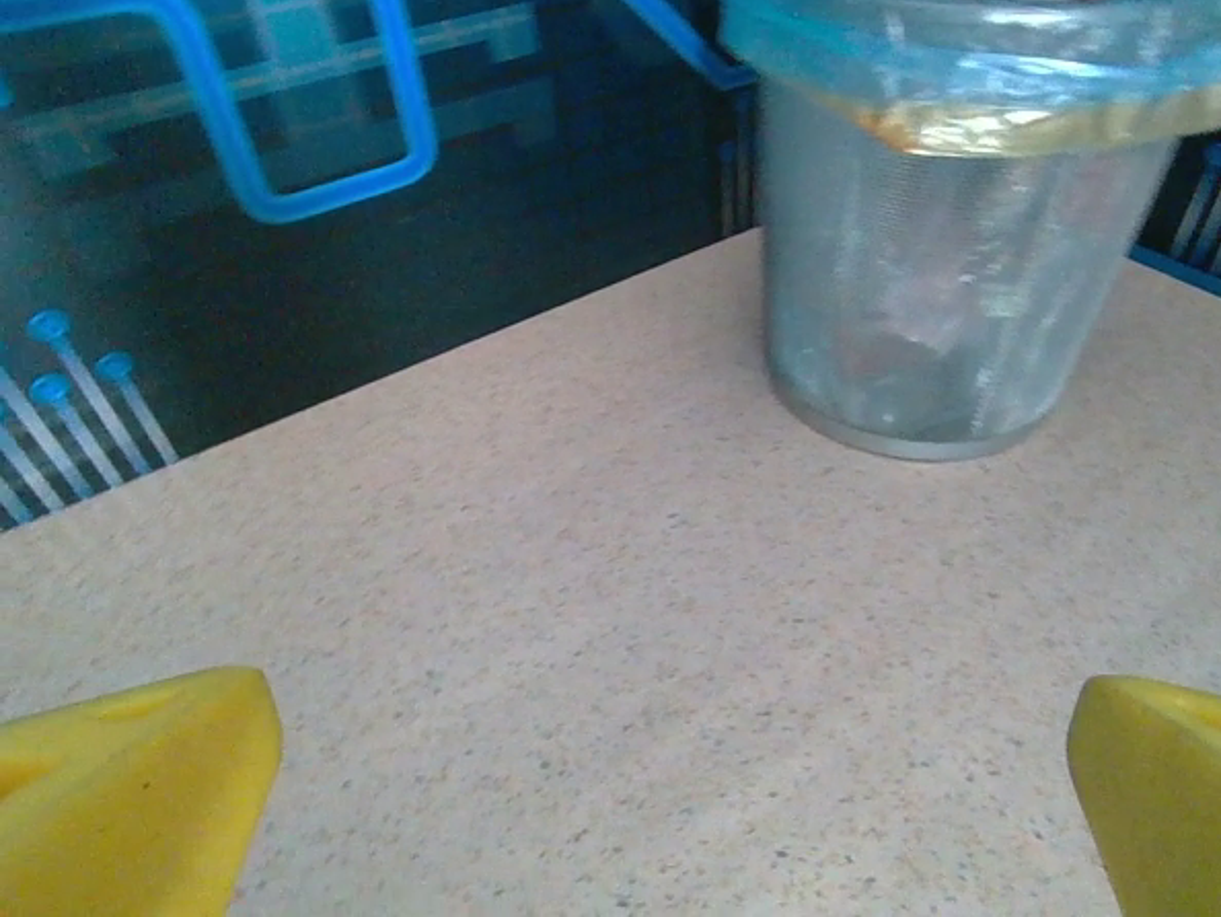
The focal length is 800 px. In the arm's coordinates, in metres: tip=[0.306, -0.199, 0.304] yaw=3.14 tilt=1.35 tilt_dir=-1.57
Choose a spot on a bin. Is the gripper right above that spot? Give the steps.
Bin: pixel (946, 241)
Going straight down, the gripper lands: below the image
Offset right in the image ≈ 0.144 m
Offset up in the image ≈ 0.338 m
Image right, in the arm's axes = (cos(yaw), sin(yaw)) = (cos(3.14), sin(3.14)) = (-1.000, 0.002)
Image up, in the arm's axes = (-sin(yaw), cos(yaw)) = (-0.002, -1.000)
Move = offset right × image right + offset up × image up = 0.144 × (-1.000, 0.002) + 0.338 × (-0.002, -1.000) = (-0.145, -0.338) m
Goal = tip + move = (0.306, -0.199) + (-0.145, -0.338) = (0.161, -0.537) m
Length of the move = √((-0.145)² + (-0.338)²) = 0.368 m
Lined up (within 0.02 m)? 0.368 ≥ 0.02, so no
